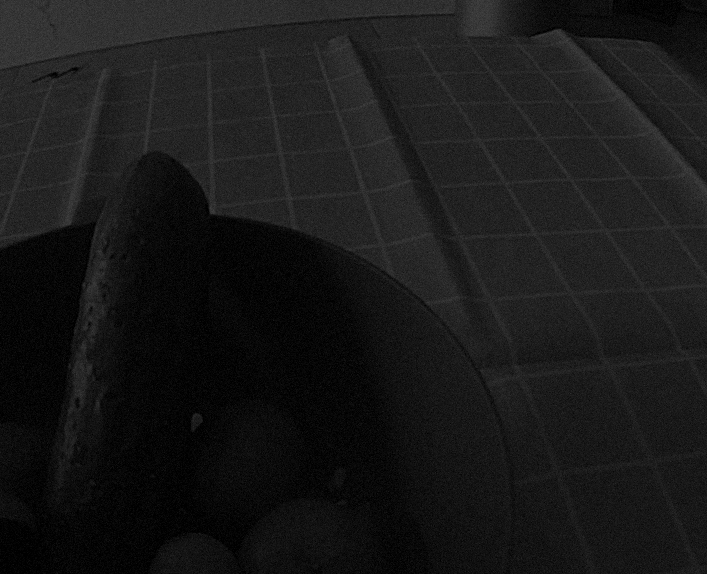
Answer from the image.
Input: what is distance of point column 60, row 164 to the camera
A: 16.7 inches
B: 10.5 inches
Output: A
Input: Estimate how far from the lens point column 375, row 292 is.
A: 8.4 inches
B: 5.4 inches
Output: A
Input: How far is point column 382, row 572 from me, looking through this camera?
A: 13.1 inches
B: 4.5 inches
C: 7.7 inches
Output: C
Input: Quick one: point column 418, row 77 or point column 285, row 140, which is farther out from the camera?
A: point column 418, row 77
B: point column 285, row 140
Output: A
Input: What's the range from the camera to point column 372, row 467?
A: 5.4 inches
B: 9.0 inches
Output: B
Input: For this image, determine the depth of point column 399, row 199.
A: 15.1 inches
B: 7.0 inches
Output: A
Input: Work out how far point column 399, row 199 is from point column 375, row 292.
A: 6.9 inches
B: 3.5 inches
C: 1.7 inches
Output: A
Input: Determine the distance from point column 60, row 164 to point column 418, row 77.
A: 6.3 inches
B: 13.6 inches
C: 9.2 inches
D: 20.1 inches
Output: C
